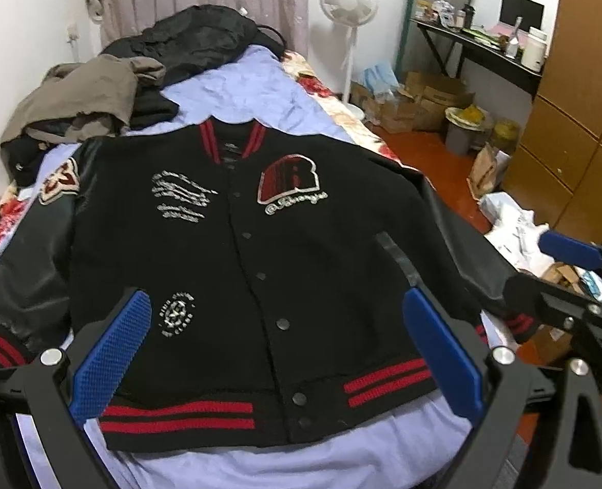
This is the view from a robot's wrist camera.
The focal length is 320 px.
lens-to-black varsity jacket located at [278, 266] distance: 46cm
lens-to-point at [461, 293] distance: 38cm
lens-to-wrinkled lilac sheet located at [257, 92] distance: 93cm
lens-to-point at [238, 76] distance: 98cm
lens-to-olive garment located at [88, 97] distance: 58cm
